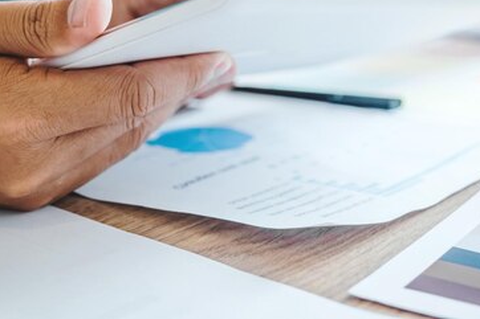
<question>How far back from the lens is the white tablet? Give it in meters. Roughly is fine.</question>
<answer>0.47</answer>
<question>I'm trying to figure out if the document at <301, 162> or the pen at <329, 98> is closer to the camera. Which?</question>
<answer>document</answer>
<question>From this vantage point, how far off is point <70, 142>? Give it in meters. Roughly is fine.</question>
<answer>0.48</answer>
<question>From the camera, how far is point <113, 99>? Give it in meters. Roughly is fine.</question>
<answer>0.47</answer>
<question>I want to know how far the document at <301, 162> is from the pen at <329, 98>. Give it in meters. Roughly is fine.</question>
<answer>0.13</answer>
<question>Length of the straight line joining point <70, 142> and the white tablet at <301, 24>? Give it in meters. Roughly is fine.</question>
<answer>0.11</answer>
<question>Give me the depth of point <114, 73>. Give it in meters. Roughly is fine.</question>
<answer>0.47</answer>
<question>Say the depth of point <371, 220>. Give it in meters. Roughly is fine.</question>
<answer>0.46</answer>
